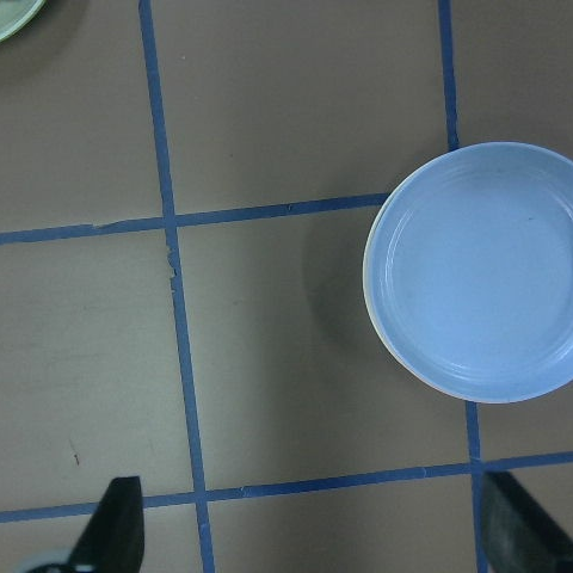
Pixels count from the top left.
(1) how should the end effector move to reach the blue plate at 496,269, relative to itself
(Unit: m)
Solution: 0.180 m to the right, then 0.039 m up, then 0.314 m forward
